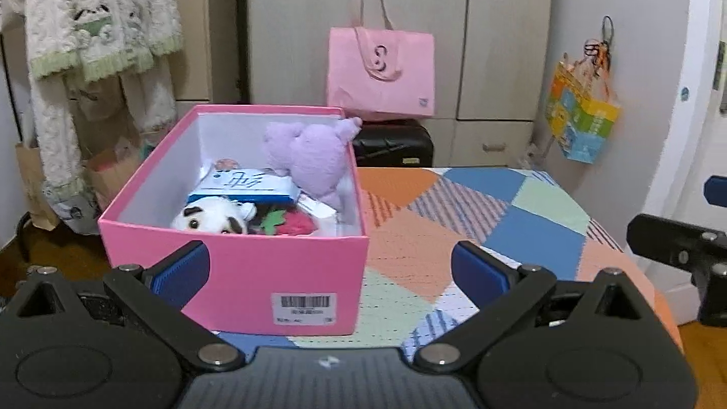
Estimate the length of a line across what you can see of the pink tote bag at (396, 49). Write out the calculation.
Real span: about 31.5 cm
Edge pixels: (329, 49), (434, 49)
Span in the image = 434 - 329 = 105 px
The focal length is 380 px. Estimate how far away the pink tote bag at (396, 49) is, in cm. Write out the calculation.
Distance = focal length * real span / span in the image = 380 * 31.5 / 105 = 114.0 cm
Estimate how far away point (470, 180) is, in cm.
56.1
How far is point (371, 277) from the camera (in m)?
0.368
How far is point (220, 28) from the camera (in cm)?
128.3
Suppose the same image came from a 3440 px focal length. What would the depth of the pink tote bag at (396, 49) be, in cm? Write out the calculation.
Distance = focal length * real span / span in the image = 3440 * 31.5 / 105 = 1032.0 cm
